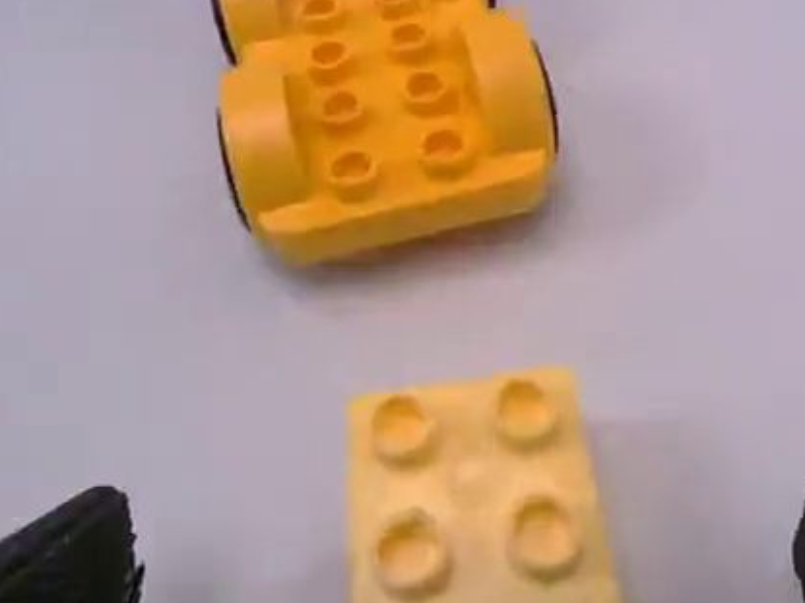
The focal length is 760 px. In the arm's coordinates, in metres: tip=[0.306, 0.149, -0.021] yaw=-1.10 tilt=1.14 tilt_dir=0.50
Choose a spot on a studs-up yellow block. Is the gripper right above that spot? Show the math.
Studs-up yellow block: at (482, 532)
Spot straight below the gripper: (470, 530)
Offset right in the image ≈ 0.001 m
Offset up in the image ≈ 0.000 m
Image right, in the arm's axes = (cos(yaw), sin(yaw)) = (cos(-1.10), sin(-1.10)) = (0.454, -0.891)
Image up, in the arm's axes = (-sin(yaw), cos(yaw)) = (0.891, 0.454)
Move = offset right * image right + offset up * image up = 0.001 * (0.454, -0.891) + 0.000 * (0.891, 0.454) = (0.000, -0.001) m
Goal = tip + move = (0.306, 0.149) + (0.000, -0.001) = (0.306, 0.148) m
Length of the move = sqrt(0.000^2 + (-0.001)^2) = 0.001 m
Lined up (within 0.02 m)? 0.001 < 0.02, so yes
